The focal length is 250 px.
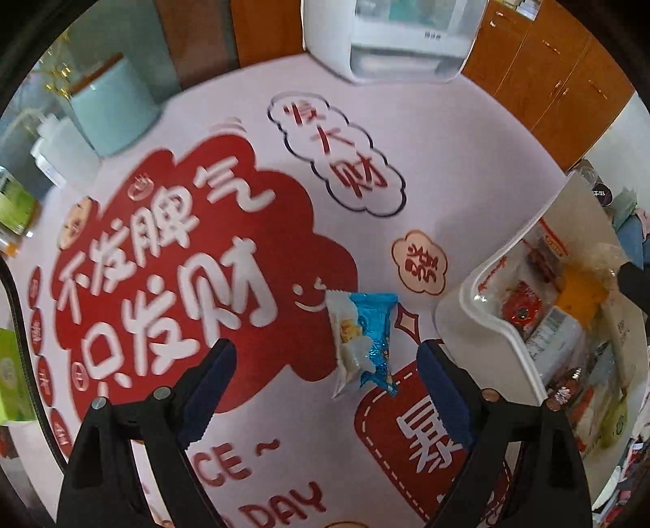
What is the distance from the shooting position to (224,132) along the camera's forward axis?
0.777 feet

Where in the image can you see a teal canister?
[112, 108]

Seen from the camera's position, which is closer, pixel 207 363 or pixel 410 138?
pixel 207 363

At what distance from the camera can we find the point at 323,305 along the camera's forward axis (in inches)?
7.06

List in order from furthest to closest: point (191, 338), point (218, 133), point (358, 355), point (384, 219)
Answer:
point (218, 133)
point (384, 219)
point (191, 338)
point (358, 355)

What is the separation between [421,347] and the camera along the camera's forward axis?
0.11 meters

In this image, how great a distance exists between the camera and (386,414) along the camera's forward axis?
0.15m

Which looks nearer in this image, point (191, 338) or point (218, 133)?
point (191, 338)

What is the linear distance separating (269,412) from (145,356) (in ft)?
0.37

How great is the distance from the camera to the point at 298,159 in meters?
0.22

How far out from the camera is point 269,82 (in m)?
0.28

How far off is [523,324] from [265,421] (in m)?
0.21

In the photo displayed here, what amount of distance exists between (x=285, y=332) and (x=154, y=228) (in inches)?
6.30

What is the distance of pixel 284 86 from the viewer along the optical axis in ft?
0.89

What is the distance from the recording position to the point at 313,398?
0.16 m

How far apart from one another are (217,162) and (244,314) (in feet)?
0.52

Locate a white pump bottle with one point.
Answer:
(53, 150)

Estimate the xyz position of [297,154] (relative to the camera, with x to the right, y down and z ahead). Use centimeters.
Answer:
(-2.5, -12.0, 22.6)

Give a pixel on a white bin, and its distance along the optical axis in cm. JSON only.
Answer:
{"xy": [479, 325], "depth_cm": 10.5}

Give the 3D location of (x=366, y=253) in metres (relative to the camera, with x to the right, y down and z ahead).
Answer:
(0.034, -0.017, 0.194)
